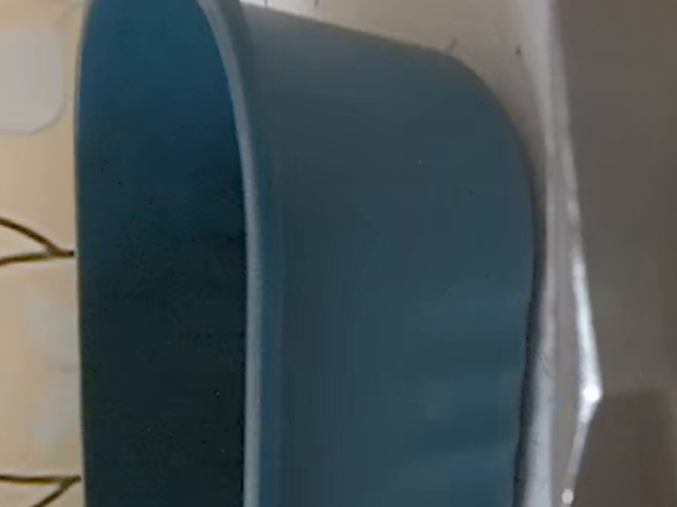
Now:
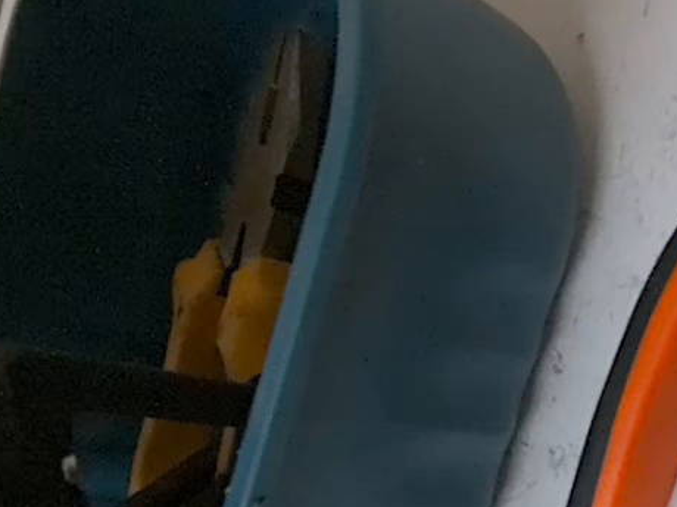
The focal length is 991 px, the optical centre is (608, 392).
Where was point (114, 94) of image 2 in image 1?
[173, 178]
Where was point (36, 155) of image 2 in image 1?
[124, 246]
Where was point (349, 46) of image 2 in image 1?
[251, 162]
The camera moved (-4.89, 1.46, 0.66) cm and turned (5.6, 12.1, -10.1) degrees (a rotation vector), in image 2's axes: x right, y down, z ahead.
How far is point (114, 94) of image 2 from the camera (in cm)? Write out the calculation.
Match in image 1: (173, 178)
Lens distortion: small, but non-square pixels can throw off triangulation
Depth by eye ≈ 26.5 cm
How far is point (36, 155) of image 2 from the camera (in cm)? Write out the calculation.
Match in image 1: (124, 246)
Lens distortion: small, but non-square pixels can throw off triangulation
Depth by eye ≈ 26.3 cm
